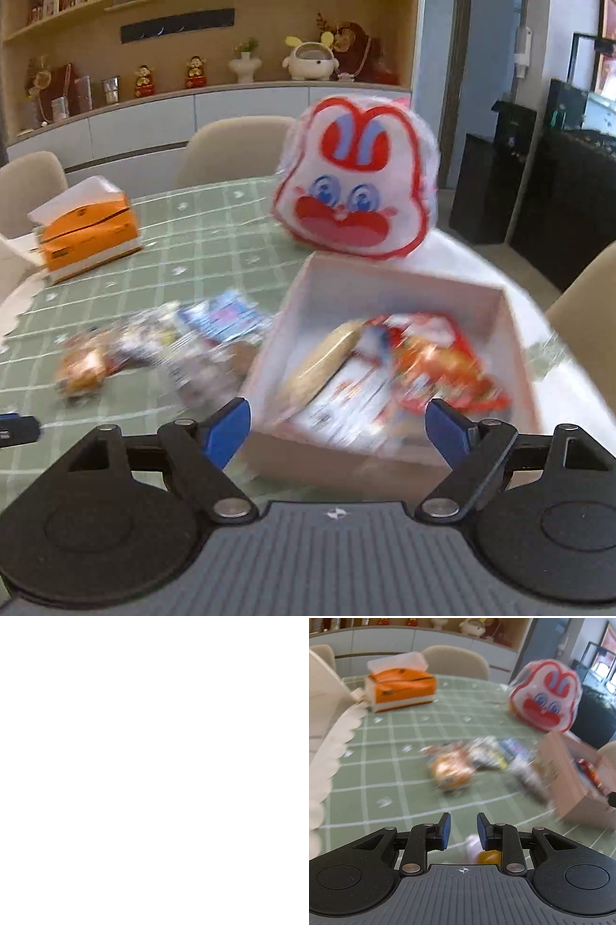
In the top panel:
How far is the red snack packet near column 446, row 360 from point column 412, row 153? I need it in cm. Return JSON.
Answer:
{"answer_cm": 25.3}
Depth estimate for the big rabbit-face bag near column 356, row 190, please. I need it in cm. Return JSON.
Answer:
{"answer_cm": 40.7}
Which object has the greater depth, the tan bar near column 327, row 356 or point column 615, row 340? Return JSON.
Answer:
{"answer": "point column 615, row 340"}
Which is the more faraway one, point column 532, row 68 or the box near column 517, row 332? Return JSON.
Answer:
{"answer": "point column 532, row 68"}
Could you estimate how far the red snack packet near column 446, row 360 is from the camera? I need it in cm. Return JSON.
Answer:
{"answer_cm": 26.5}
Tell me whether point column 412, row 153 is closer to the camera than point column 275, row 204. Return JSON.
Answer:
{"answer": true}
Range to point column 82, row 231? I need it in cm. Return JSON.
Answer:
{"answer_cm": 43.2}
Range to point column 463, row 473? I need it in cm. Return JSON.
Answer:
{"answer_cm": 6.3}
